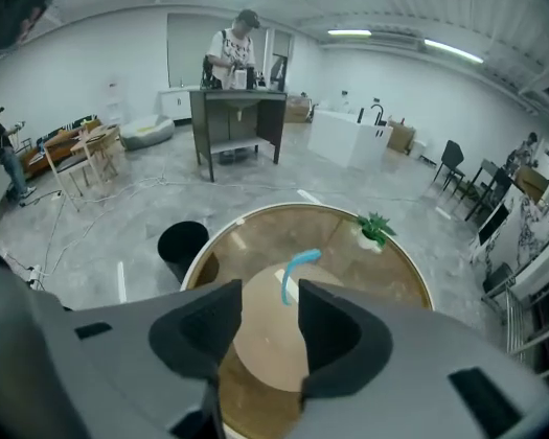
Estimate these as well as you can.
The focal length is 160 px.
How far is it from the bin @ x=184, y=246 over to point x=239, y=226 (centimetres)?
46.6 cm.
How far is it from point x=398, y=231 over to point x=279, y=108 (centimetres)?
149.3 cm.
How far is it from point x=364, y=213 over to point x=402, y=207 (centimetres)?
55.6 cm.
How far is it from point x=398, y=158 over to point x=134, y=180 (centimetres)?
426.9 cm.
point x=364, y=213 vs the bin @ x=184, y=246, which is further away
Point x=364, y=213.
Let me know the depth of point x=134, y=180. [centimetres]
120.3 cm.
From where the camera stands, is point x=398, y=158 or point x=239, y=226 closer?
Point x=239, y=226.
